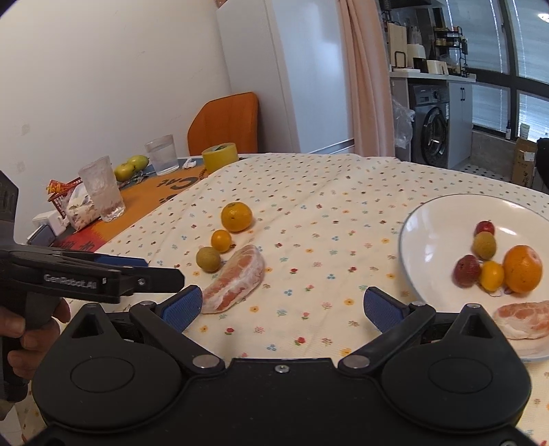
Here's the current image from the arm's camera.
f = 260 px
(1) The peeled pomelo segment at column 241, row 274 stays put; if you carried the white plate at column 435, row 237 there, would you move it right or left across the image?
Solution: left
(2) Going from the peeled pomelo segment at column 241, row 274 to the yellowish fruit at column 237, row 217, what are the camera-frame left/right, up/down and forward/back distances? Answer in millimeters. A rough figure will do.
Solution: 18 mm to the left / 54 mm up / 85 mm forward
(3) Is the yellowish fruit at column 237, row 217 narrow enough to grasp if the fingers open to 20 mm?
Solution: nope
